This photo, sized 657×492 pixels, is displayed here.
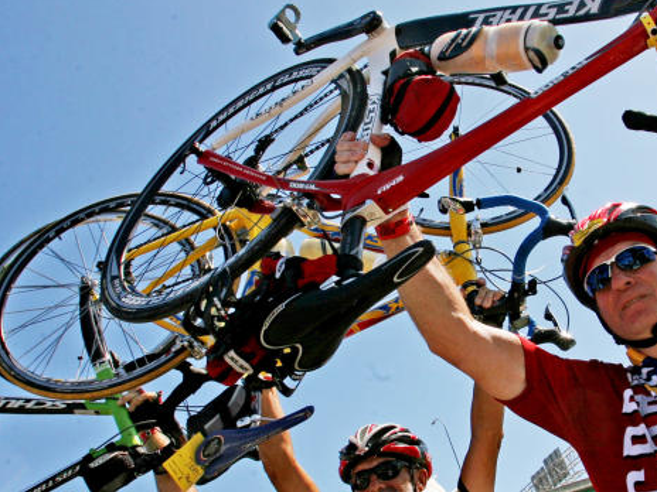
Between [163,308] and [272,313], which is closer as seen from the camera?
[272,313]

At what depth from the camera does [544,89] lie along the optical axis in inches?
123

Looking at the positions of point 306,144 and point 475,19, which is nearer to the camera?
point 475,19

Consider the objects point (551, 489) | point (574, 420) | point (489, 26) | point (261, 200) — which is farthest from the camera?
point (551, 489)

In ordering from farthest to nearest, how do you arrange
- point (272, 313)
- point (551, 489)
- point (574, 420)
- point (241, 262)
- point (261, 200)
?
point (551, 489), point (261, 200), point (241, 262), point (272, 313), point (574, 420)

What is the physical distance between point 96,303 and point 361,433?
14.6ft

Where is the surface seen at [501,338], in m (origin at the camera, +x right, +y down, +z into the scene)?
(0.56, 0.30, 2.34)

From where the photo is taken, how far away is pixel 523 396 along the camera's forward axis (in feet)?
7.38

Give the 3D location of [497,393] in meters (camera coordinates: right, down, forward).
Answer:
(0.53, 0.47, 2.28)

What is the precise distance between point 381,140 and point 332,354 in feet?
3.97

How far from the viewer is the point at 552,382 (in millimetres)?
2221

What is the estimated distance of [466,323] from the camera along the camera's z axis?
236cm

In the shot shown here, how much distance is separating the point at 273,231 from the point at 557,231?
1.78m

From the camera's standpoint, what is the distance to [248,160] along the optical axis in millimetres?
6031

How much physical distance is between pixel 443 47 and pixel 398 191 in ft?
2.31

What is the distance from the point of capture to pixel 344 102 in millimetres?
5082

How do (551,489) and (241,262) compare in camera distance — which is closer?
(241,262)

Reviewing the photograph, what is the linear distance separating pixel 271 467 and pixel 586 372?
5.37ft

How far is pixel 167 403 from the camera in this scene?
4.25 m

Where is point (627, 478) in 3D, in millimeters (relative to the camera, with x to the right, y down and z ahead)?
(819, 642, 1917)

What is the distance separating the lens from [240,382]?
325 cm

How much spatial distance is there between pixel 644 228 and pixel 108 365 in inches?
224

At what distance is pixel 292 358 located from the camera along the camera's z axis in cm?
309
